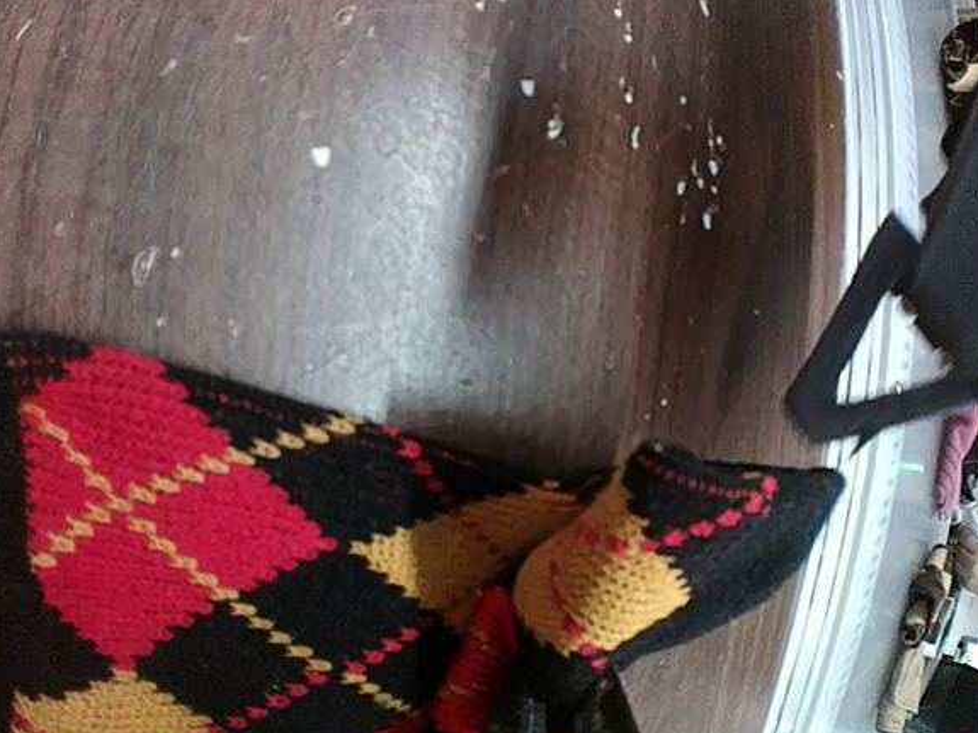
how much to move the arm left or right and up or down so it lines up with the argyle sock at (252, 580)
3.9 cm left, 3.8 cm up.
